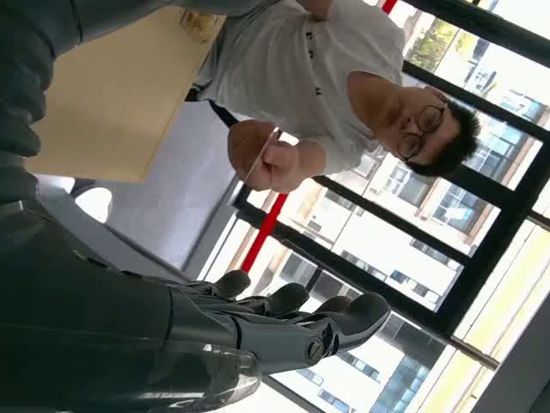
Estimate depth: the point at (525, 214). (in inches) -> Its depth is about 123.0 in.
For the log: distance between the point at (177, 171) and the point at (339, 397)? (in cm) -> Roughly 288.0 cm.
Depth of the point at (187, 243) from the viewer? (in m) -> The camera is 3.621 m from the point at (187, 243).
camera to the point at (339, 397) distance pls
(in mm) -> The camera is 3811 mm from the point at (339, 397).
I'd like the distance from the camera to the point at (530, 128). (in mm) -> About 3124 mm.
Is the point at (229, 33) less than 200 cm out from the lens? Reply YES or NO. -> YES
